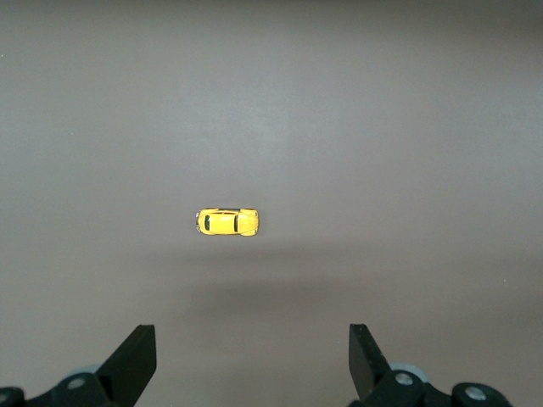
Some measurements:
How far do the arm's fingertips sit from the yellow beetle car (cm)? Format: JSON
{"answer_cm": 41.6}
